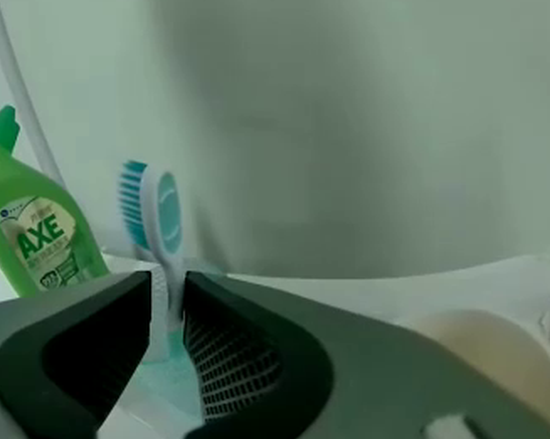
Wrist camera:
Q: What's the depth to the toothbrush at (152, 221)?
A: 4 inches.
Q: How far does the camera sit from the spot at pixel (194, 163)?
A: 15 inches.
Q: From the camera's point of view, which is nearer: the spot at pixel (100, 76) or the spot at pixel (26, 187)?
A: The spot at pixel (26, 187).
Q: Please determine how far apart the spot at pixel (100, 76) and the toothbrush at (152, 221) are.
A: 16 inches.
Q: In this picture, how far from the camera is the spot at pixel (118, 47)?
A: 11 inches.
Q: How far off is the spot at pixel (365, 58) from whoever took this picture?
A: 10 inches.
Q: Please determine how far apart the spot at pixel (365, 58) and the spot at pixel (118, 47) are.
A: 14 inches.
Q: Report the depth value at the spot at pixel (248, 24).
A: 10 inches.
